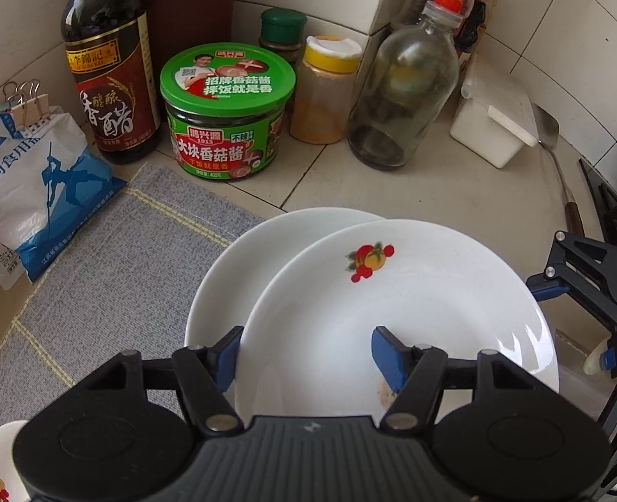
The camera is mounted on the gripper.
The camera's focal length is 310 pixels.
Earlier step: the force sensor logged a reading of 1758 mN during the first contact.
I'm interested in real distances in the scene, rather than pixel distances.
**Find the distance between the point at (x=137, y=105) and the point at (x=198, y=53).**
6.4 centimetres

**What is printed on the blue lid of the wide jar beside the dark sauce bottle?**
The lid is green, not blue; it bears white lettering and pictures.

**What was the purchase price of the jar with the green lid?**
The photo cannot show its price.

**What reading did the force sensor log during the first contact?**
1758 mN.

**From where this photo was taken, how far away is the fruit-print plate located at (x=397, y=313)?**
16.0 centimetres

**Need depth of the point at (x=107, y=301) from the camera.**
17.5 centimetres

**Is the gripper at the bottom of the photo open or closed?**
The gripper is open, with its two fingers spread apart.

